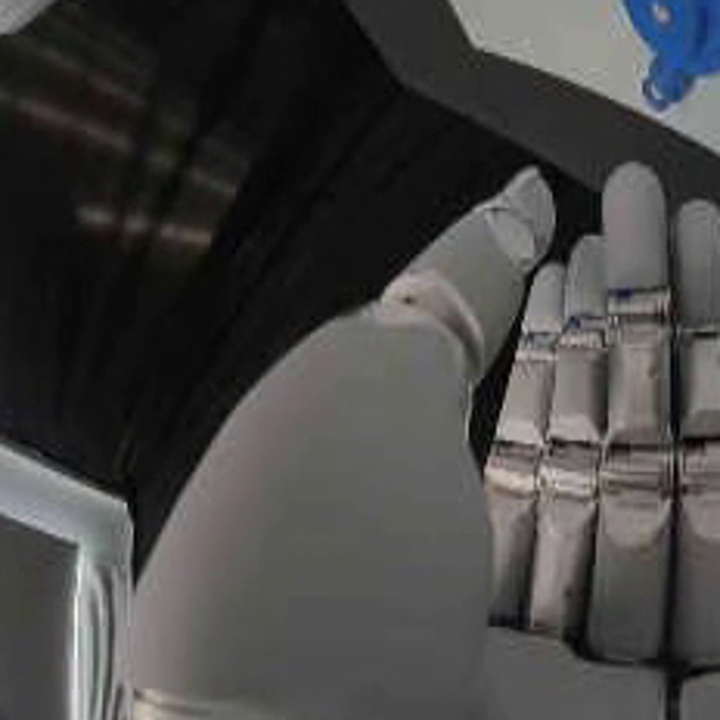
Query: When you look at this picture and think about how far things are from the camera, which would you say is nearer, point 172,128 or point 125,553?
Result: point 172,128
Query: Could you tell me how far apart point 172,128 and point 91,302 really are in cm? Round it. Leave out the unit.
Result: 48
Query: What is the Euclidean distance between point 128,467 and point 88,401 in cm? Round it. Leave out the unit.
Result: 32
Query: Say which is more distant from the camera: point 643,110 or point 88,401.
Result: point 88,401
